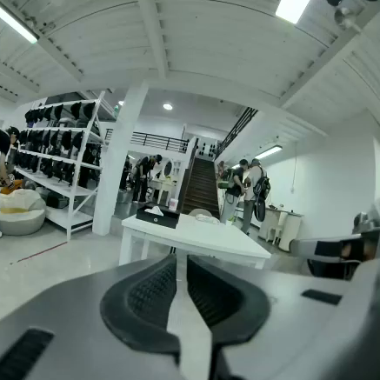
Guess how far the surface at (155, 138) is from the lens.

Roughly 7.93 m.

Guess how far the distant table @ (195, 234) is from the lens.

Roughly 0.72 m.

Guess how far the surface at (133, 155) is from the lens.

Roughly 8.00 m.

Guess how far the surface at (282, 155) is from the lens.

Roughly 3.50 m.

